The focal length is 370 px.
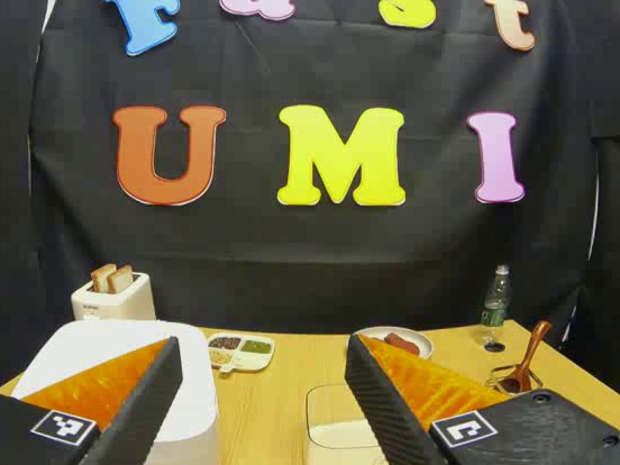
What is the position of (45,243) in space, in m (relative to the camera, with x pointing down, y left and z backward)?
(0.067, 0.799, -0.880)

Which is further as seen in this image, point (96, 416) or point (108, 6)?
point (108, 6)

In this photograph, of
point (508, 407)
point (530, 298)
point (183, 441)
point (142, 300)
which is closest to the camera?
point (508, 407)

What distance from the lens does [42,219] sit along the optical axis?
0.872m

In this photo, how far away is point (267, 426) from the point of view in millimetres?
507

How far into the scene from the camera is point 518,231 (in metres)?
1.009

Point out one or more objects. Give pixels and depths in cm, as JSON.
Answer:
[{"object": "white rice cooker", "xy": [190, 417], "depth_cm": 29.1}]

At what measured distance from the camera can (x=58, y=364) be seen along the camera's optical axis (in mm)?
339

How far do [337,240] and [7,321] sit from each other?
100.9 centimetres

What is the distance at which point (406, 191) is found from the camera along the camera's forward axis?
3.186 feet

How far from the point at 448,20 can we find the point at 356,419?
1.228 m

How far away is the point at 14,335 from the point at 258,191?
903 mm

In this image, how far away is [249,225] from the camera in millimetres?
946

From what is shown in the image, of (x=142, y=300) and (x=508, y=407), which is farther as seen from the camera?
(x=142, y=300)

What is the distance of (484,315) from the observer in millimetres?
870

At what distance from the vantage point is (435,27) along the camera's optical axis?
0.904 m

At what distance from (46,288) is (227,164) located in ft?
2.443

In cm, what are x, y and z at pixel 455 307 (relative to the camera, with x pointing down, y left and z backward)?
(27.3, -45.1, -103.3)
